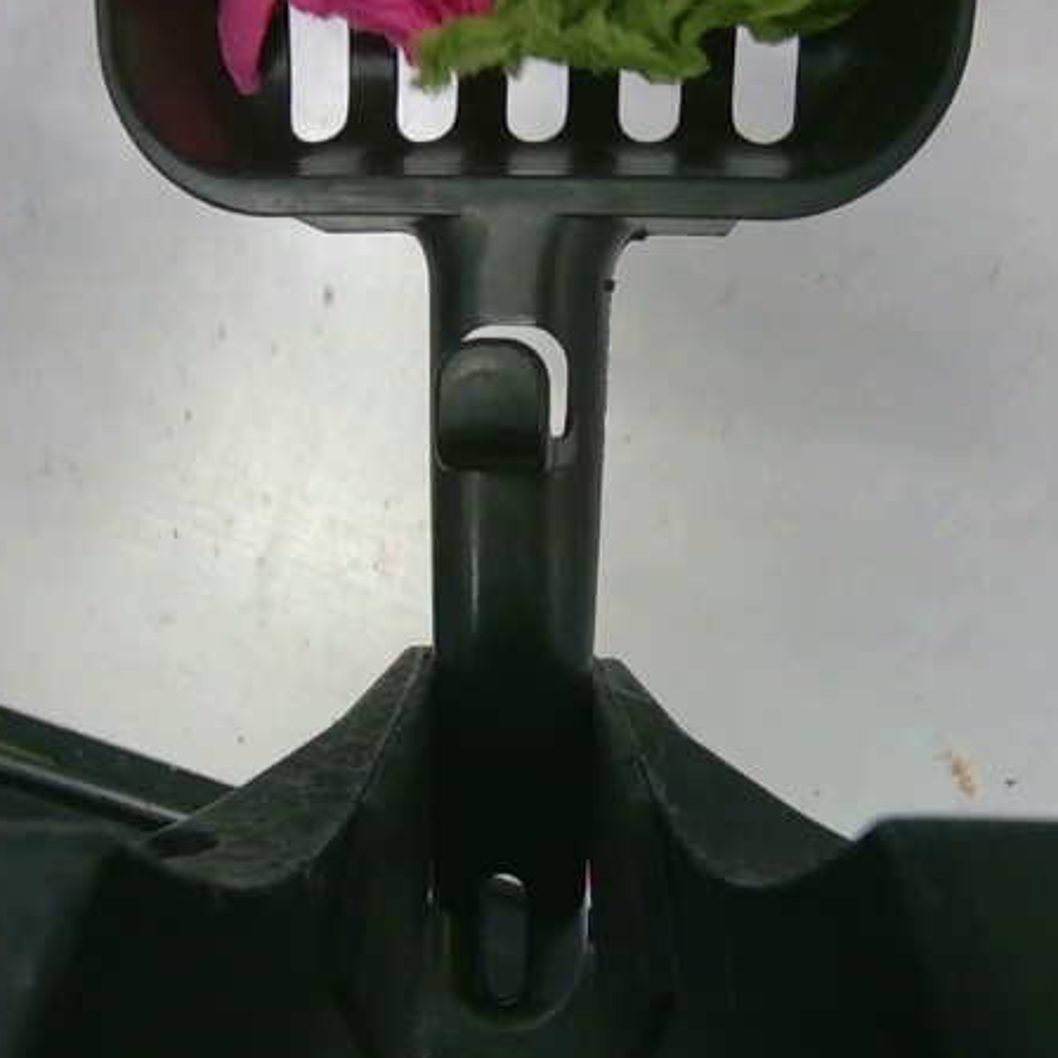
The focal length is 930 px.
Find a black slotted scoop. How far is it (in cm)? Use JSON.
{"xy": [518, 464], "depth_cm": 11.6}
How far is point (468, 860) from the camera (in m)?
0.13
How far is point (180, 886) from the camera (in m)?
0.04
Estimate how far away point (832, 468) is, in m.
0.37
